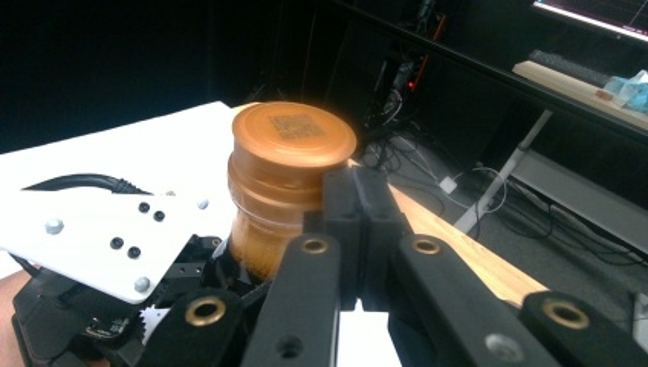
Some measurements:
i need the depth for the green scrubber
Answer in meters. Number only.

Not visible.

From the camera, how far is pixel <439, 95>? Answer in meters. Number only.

1.82

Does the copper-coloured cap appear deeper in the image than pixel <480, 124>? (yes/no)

No.

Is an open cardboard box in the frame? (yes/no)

No.

